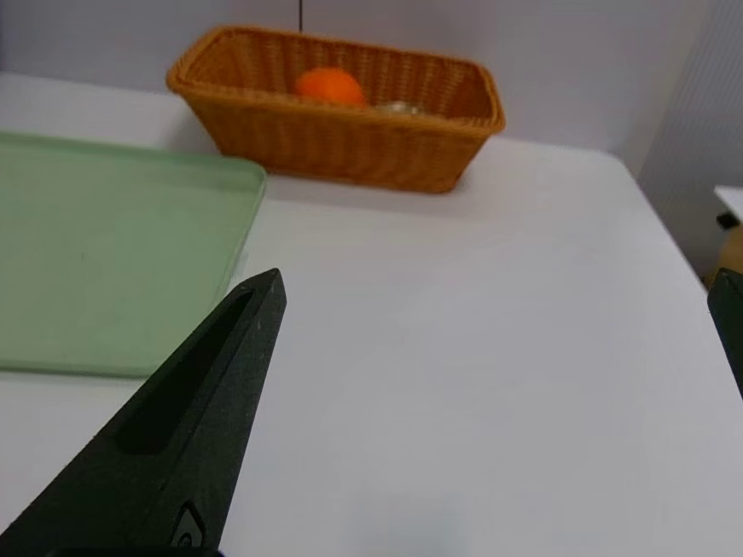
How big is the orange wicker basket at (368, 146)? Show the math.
Real span ≈ 26.6 cm
Edge pixels: (167, 83), (490, 135)
Span in pixels = sqrt((490 - 167)^2 + (135 - 83)^2) = 327 px
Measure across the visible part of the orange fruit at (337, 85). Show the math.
Real span ≈ 5.8 cm
Edge pixels: (299, 78), (361, 90)
Span in pixels = sqrt((361 - 299)^2 + (90 - 78)^2) = 63 px
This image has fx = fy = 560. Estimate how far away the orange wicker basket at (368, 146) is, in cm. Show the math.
Depth = focal length * real span / span in pixels = 560 * 26.6 / 327 = 45.6 cm
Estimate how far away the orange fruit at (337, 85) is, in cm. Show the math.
Depth = focal length * real span / span in pixels = 560 * 5.8 / 63 = 51.6 cm
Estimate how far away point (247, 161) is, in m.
0.518
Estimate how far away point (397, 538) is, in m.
0.271
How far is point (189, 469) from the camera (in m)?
0.081
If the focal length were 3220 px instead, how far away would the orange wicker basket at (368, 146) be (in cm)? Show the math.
Depth = focal length * real span / span in pixels = 3220 * 26.6 / 327 = 261.9 cm
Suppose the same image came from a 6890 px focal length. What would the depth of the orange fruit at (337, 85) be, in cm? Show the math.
Depth = focal length * real span / span in pixels = 6890 * 5.8 / 63 = 634.3 cm
